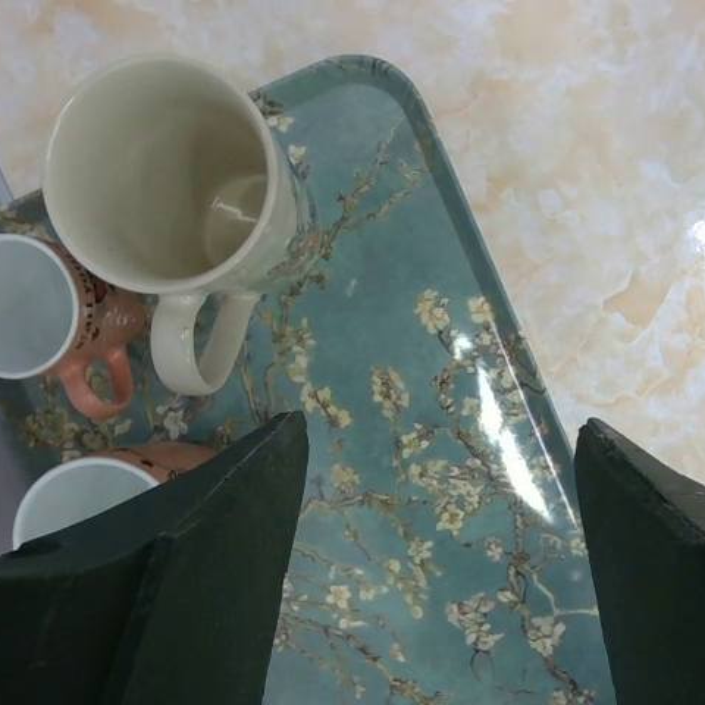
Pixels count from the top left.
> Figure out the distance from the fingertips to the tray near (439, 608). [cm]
27.6cm
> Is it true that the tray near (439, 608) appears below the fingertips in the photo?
yes
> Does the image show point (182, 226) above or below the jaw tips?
above
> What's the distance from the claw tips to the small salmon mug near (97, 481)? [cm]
21.9cm
